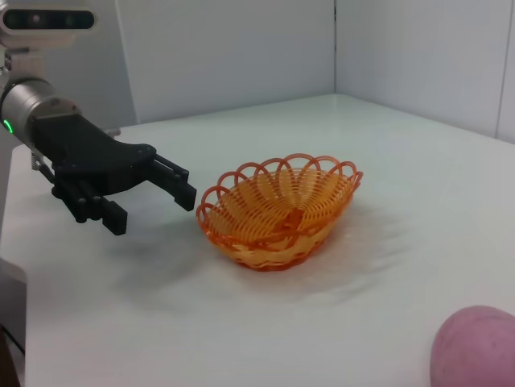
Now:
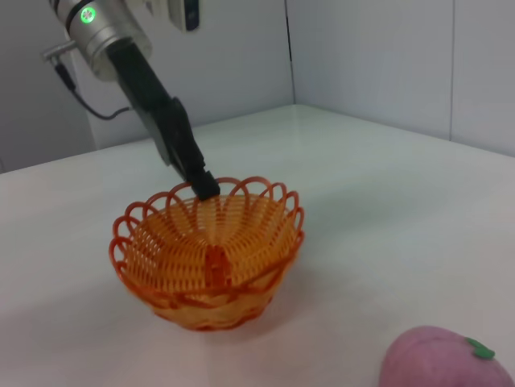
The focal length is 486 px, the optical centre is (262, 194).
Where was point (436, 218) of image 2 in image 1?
[483, 212]
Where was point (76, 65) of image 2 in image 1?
[125, 39]
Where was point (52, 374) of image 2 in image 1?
[104, 325]
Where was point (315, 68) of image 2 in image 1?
[360, 59]
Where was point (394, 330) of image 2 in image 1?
[441, 312]
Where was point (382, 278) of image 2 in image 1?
[428, 264]
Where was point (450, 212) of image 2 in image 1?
[497, 207]
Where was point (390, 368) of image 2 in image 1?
[447, 341]
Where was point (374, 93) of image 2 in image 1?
[420, 87]
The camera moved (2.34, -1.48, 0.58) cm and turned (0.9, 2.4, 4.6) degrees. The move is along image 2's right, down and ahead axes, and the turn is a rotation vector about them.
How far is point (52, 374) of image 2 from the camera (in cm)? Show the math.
In image 1: (104, 325)
Lens distortion: small
With the camera's turn undone = (104, 325) rotated by (-0.9, -2.4, -4.6) degrees = (92, 348)
Shift in x = 92 − 52 = 40 px
Pixels from centre = 92 − 262 = -170 px
Depth = (focal length × move right − pixels from centre × move ahead) / shift = (486 × 2.34 − (-170) × 0.58) / 40 = (1137.24 − (-98.6)) / 40 = 1235.84 / 40 = 30.9 cm
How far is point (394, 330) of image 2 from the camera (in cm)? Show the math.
In image 1: (441, 312)
Lens distortion: small
With the camera's turn undone = (441, 312) rotated by (-0.9, -2.4, -4.6) degrees = (428, 305)
Shift in x = 428 − 394 = 34 px
Pixels from centre = 428 − 262 = 166 px
Depth = (focal length × move right − pixels from centre × move ahead) / shift = (486 × 2.34 − 166 × 0.58) / 34 = (1137.24 − 96.28) / 34 = 1040.96 / 34 = 30.6 cm
